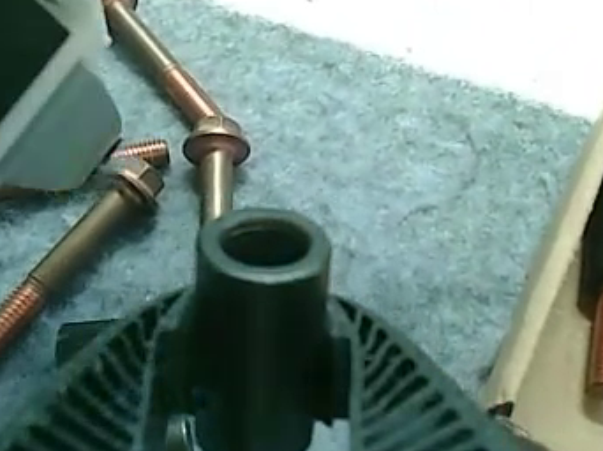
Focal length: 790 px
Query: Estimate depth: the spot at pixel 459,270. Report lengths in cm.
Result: 23.4 centimetres
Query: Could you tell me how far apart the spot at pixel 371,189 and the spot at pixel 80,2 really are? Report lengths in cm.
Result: 13.7 centimetres
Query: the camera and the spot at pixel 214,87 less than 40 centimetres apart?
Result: Yep
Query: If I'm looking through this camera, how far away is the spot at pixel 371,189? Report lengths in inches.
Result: 9.8 inches
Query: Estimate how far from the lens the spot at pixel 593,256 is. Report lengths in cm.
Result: 22.2 centimetres
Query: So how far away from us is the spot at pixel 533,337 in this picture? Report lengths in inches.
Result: 6.5 inches
